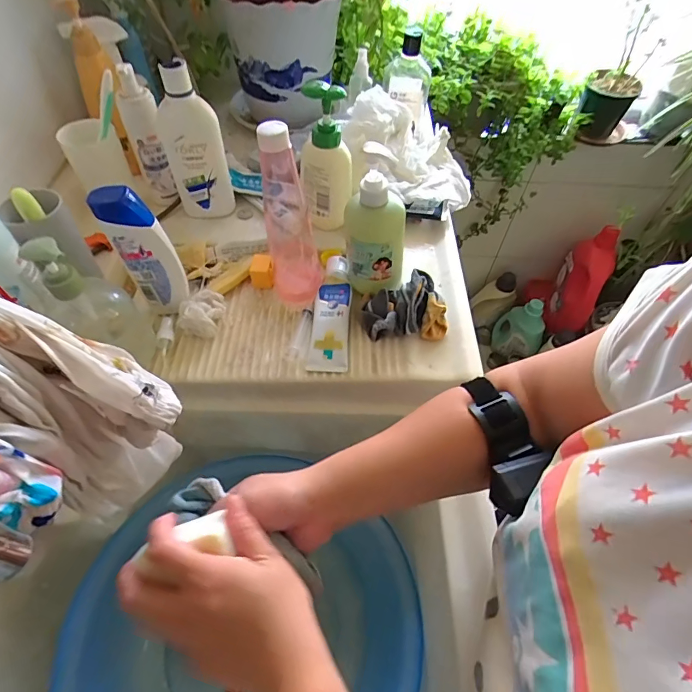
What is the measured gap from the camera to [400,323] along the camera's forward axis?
49.0 cm

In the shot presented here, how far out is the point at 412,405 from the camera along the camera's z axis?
0.502m

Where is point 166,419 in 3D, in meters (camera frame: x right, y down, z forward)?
(-0.126, 0.051, 0.291)

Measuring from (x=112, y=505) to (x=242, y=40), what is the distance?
0.688 meters

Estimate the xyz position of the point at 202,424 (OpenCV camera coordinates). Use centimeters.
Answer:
(-18.5, 10.2, 53.7)

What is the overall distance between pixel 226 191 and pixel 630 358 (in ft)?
1.815

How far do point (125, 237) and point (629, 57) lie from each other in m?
1.343

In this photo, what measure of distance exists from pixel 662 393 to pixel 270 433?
17.27 inches

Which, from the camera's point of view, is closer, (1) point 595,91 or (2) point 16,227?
(2) point 16,227

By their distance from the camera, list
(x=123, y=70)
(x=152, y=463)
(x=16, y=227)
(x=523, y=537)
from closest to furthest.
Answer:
1. (x=523, y=537)
2. (x=152, y=463)
3. (x=16, y=227)
4. (x=123, y=70)

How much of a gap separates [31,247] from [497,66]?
1.110 meters

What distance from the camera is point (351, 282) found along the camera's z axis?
533 mm

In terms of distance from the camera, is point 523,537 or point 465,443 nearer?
point 523,537

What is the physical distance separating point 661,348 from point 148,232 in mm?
455

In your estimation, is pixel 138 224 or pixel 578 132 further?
pixel 578 132

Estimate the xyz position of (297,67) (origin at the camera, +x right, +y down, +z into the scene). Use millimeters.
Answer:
(-79, -453, 679)

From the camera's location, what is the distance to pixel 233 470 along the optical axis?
0.554 meters

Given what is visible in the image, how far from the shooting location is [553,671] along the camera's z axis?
20.9 cm

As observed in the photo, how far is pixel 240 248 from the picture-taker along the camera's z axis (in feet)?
1.932

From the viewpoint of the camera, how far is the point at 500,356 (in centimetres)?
174.3

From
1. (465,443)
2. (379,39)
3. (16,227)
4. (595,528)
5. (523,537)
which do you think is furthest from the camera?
(379,39)

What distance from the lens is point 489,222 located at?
1.429 metres

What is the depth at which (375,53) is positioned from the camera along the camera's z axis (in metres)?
0.766
